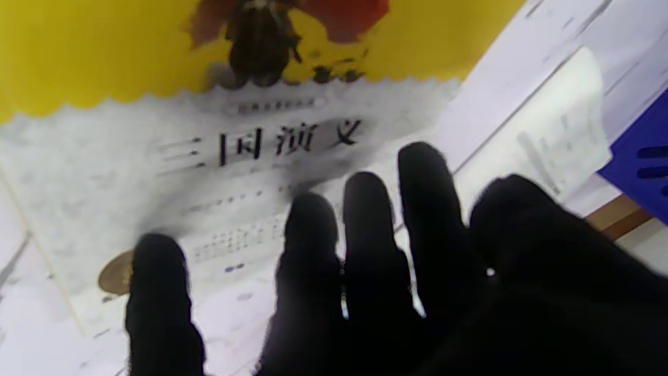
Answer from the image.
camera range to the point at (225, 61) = 11.3 centimetres
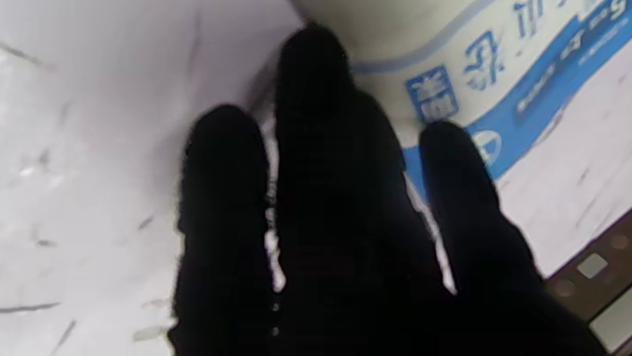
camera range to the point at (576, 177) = 24.8 centimetres
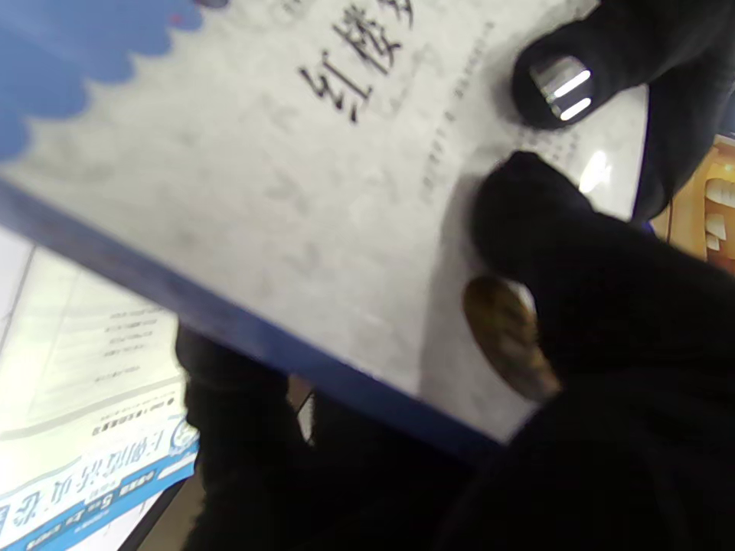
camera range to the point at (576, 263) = 6.9 centimetres
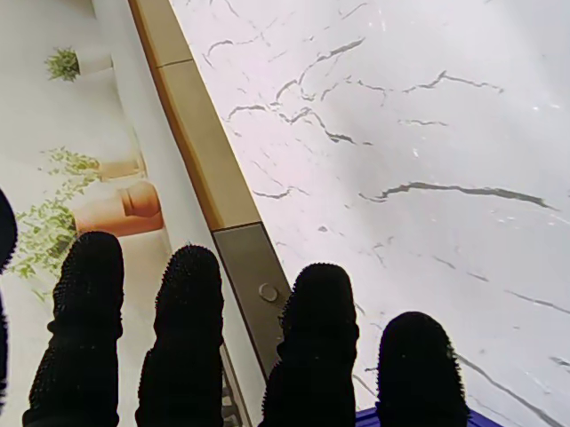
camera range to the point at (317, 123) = 35.0 centimetres
